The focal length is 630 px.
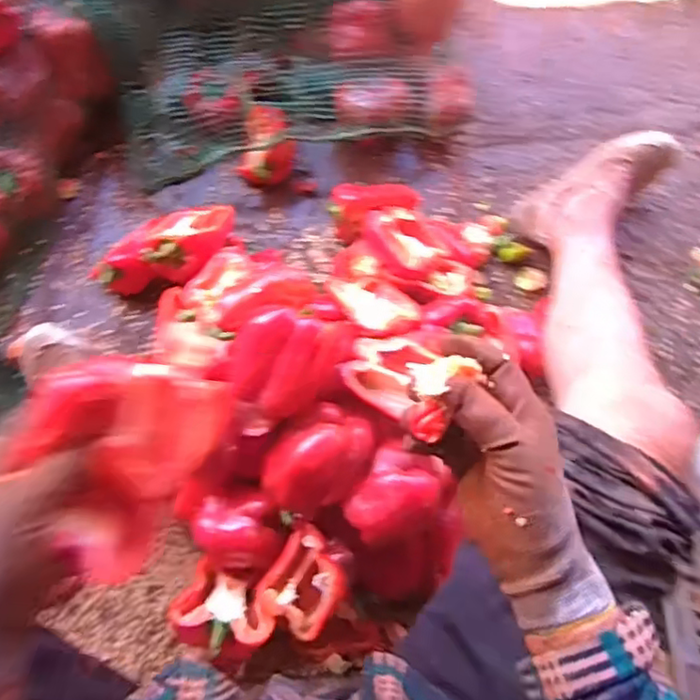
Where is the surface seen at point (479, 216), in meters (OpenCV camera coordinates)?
(0.182, -0.200, 0.895)

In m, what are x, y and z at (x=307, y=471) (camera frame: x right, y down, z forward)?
(-0.044, 0.109, 0.613)

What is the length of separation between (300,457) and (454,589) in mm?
174

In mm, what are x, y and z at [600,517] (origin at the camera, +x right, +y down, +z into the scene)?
(184, 118, 498)

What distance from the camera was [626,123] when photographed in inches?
37.79

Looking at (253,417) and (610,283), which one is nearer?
(253,417)

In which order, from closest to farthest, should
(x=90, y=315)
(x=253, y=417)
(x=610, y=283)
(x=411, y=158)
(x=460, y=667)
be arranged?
(x=460, y=667) → (x=253, y=417) → (x=610, y=283) → (x=90, y=315) → (x=411, y=158)

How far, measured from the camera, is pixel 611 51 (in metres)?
1.010

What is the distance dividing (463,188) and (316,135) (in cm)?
23.9

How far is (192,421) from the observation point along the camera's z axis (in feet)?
1.237

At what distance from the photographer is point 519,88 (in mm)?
993

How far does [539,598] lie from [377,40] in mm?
733

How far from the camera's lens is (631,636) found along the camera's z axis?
36.5 cm

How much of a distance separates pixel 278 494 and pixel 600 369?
0.324 m

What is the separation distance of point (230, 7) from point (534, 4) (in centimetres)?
55.6

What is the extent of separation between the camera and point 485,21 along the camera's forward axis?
1041 mm

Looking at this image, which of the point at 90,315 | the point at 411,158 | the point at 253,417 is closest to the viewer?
the point at 253,417

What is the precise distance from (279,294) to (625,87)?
73.2 centimetres

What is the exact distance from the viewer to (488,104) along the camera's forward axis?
0.984m

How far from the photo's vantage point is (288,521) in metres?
0.644

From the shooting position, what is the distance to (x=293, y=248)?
86.4 centimetres

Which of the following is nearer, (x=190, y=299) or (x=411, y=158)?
(x=190, y=299)

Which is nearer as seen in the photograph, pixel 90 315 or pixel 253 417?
pixel 253 417
